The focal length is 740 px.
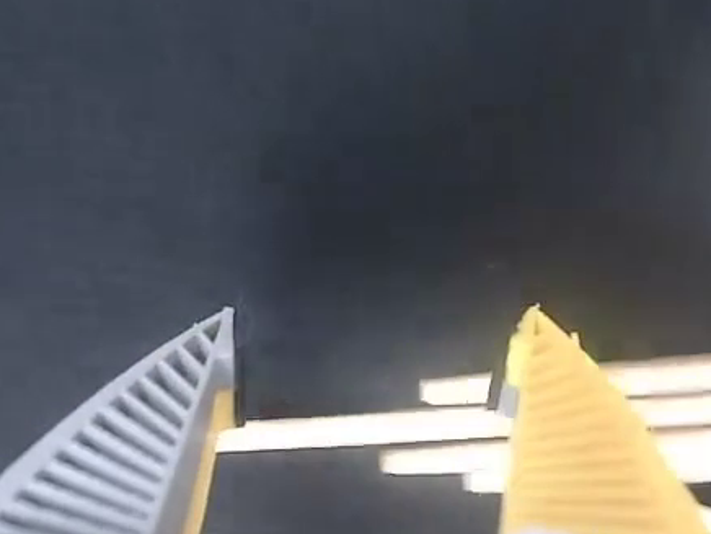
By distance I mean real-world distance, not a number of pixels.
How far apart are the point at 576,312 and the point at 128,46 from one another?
9.7 centimetres

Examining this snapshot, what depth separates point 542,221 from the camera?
0.140m

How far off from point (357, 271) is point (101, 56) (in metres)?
0.061

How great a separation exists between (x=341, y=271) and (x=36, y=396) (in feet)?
0.215

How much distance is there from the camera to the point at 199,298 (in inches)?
5.60

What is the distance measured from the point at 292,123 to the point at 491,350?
0.058 m

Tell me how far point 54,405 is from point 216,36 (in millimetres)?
79

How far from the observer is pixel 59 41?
129 mm

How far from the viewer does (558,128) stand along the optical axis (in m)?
0.136

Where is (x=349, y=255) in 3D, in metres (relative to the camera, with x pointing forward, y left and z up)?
(0.141, 0.001, 0.002)

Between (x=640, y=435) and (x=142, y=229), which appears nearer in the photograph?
(x=640, y=435)

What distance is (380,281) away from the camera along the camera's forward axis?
143mm

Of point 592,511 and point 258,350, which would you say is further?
point 258,350

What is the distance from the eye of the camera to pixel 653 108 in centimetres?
13.5

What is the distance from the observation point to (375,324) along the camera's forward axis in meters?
0.145

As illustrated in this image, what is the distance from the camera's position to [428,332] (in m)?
0.146

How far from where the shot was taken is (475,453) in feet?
0.504

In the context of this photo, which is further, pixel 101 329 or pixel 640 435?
pixel 101 329

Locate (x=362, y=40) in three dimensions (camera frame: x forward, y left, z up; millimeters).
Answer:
(130, -1, 40)

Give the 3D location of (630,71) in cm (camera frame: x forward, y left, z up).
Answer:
(13.3, -4.9, 3.5)

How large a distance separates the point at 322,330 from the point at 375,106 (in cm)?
4.4
